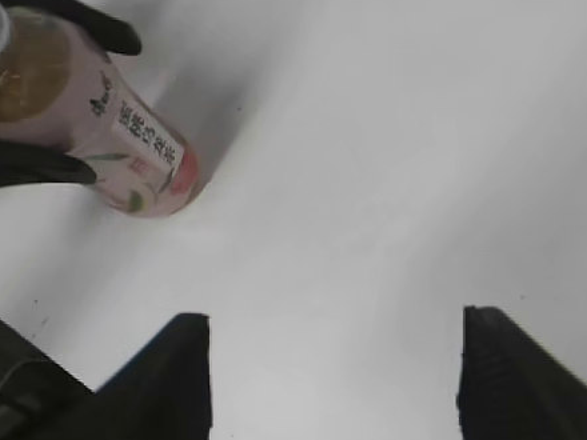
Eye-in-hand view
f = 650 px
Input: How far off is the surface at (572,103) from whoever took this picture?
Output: The surface at (572,103) appears at a camera distance of 40.8 centimeters.
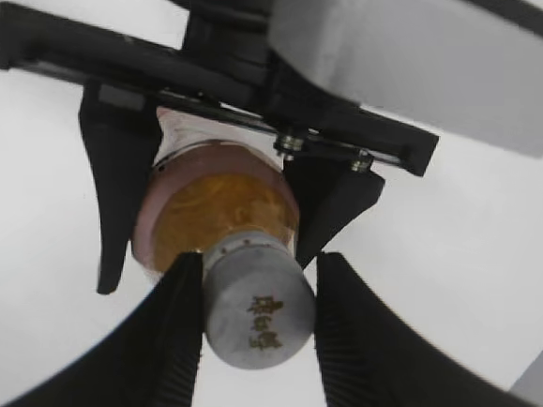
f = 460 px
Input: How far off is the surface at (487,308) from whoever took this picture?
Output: The surface at (487,308) appears at a camera distance of 43.5 centimeters.
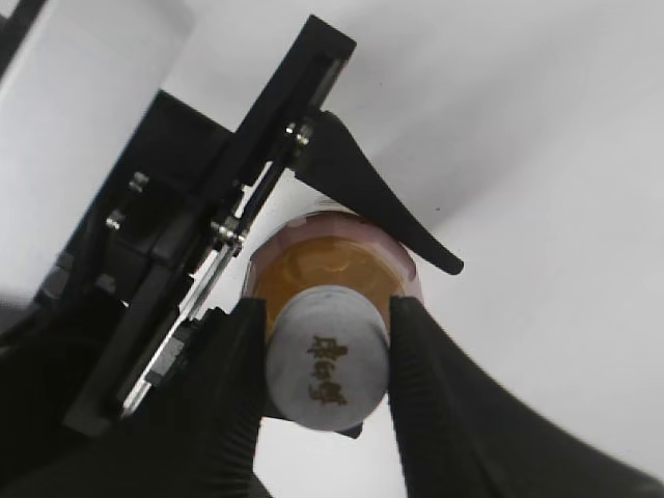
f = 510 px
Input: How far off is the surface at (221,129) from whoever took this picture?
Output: The surface at (221,129) appears at a camera distance of 15.4 centimeters.
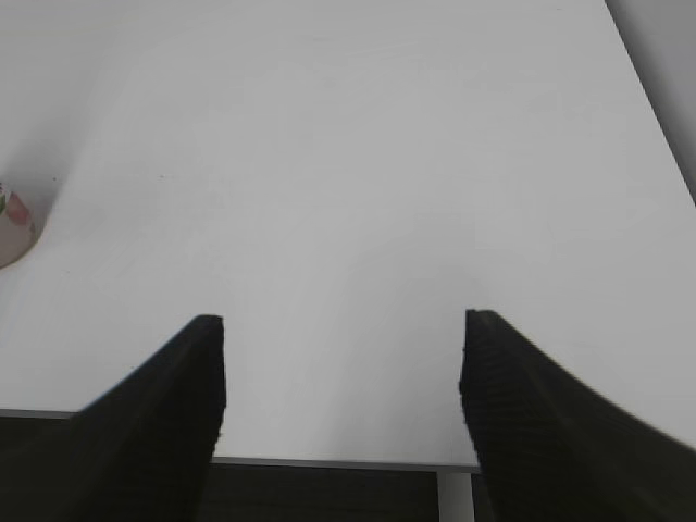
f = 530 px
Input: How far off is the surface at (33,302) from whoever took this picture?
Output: The surface at (33,302) appears at a camera distance of 39.9 centimeters.
